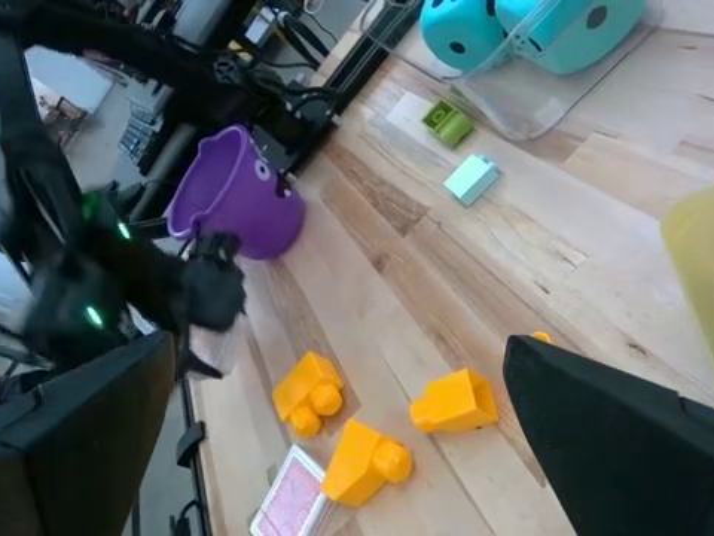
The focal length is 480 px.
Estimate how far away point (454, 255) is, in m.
0.44
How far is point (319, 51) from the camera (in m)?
1.49
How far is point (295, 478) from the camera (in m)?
0.44
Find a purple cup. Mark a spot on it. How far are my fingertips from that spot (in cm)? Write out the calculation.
Where the fingertips would meet: at (343, 353), depth ≈ 10.9 cm
Purple cup: at (237, 194), depth ≈ 57.2 cm
Forward = object depth - fingertip depth = 57.2 - 10.9 = 46.3 cm
Right of the fingertips ≈ -8.1 cm
Down from the fingertips ≈ -10.9 cm
Distance = √(forward² + right² + down²) = √(46.3² + (-8.1)² + (-10.9)²) = 48.3 cm
